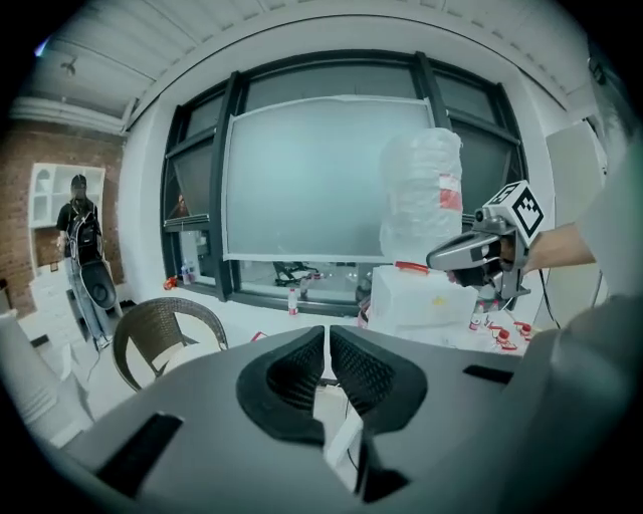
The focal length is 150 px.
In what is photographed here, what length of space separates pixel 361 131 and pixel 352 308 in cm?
126.6

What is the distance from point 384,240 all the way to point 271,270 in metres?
1.00

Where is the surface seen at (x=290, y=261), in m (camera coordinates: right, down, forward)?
(-0.243, 0.049, 1.106)

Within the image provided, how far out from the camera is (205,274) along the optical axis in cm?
136.9

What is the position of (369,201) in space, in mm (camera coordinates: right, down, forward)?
(301, -356, 946)

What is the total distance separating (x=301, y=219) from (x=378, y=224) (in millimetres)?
523

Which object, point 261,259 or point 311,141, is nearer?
point 311,141

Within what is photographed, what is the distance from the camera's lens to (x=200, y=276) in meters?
1.37

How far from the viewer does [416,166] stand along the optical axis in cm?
35.1

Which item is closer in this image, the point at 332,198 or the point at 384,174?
the point at 384,174

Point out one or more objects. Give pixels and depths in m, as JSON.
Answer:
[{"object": "dispenser", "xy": [417, 301], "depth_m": 0.366}]

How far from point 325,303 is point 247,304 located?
2.124 feet

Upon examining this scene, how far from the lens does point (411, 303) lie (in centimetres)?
36.9

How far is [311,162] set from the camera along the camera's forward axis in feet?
3.11

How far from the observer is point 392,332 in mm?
392

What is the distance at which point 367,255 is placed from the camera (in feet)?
3.33

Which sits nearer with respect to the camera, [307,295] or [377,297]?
[377,297]

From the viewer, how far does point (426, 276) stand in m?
0.41
